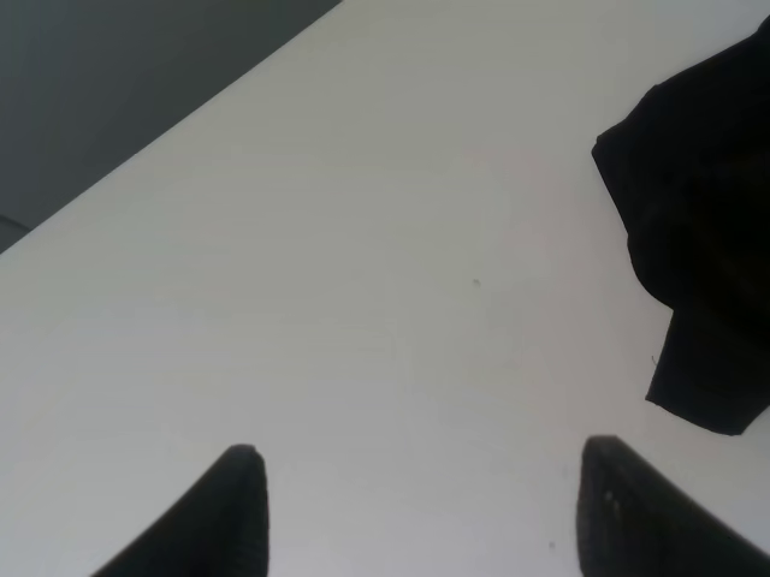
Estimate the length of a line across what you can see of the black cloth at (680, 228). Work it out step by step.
Real size ≈ 16.7 cm
Edges: (680, 73), (680, 416)
Size in pixels = 416 − 73 = 343 px
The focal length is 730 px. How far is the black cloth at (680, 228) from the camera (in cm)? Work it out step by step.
Distance = focal length × real size ÷ size in pixels = 730 × 16.7 ÷ 343 = 35.5 cm
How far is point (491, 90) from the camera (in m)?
0.391
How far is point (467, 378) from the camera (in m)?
0.359
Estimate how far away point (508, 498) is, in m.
0.343
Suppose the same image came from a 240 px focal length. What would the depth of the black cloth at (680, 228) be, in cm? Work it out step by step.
Distance = focal length × real size ÷ size in pixels = 240 × 16.7 ÷ 343 = 11.7 cm
